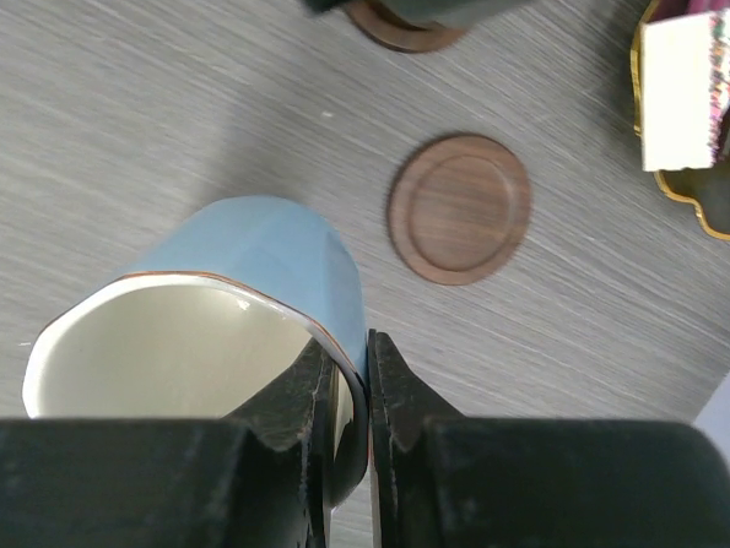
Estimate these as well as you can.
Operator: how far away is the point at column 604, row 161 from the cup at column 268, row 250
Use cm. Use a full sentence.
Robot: The 3D distance between the cup at column 268, row 250 and the point at column 604, row 161 comes to 25.7 cm.
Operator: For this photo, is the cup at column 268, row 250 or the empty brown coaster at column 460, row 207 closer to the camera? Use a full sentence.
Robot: Of the cup at column 268, row 250 and the empty brown coaster at column 460, row 207, nearest the camera position is the cup.
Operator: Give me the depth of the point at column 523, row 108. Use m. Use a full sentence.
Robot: Seen from the camera, the point at column 523, row 108 lies at a depth of 0.280 m.
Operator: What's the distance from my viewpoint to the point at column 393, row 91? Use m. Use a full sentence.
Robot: In camera coordinates, the point at column 393, row 91 has a depth of 0.260 m.
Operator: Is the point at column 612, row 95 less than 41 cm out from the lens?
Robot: Yep
